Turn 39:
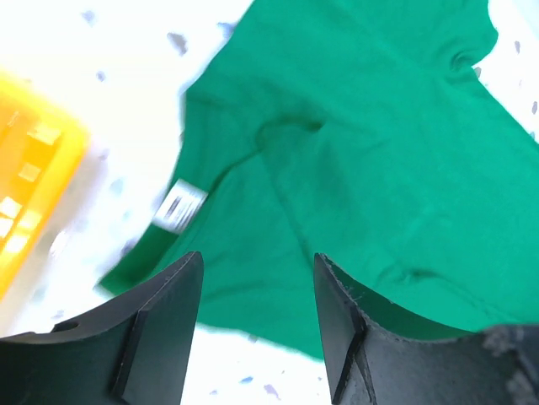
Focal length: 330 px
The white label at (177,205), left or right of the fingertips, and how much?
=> left by 64 millimetres
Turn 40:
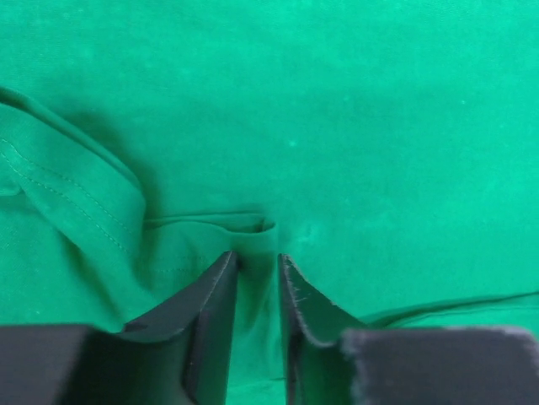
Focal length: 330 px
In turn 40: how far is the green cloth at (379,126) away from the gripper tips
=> ~92 millimetres
